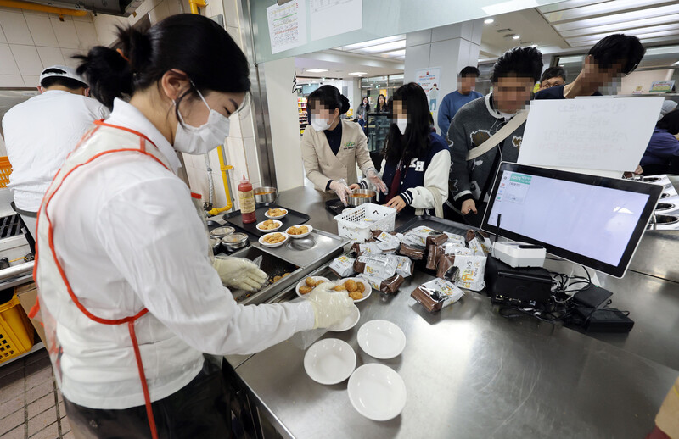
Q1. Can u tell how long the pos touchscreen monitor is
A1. I'd put the pos touchscreen monitor at 0.390 meters.

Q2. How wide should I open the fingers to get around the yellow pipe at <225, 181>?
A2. Close to 0.035 meters.

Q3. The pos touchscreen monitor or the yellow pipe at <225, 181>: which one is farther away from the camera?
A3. It's the yellow pipe.

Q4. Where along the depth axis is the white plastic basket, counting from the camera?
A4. I'd estimate 1.175 meters.

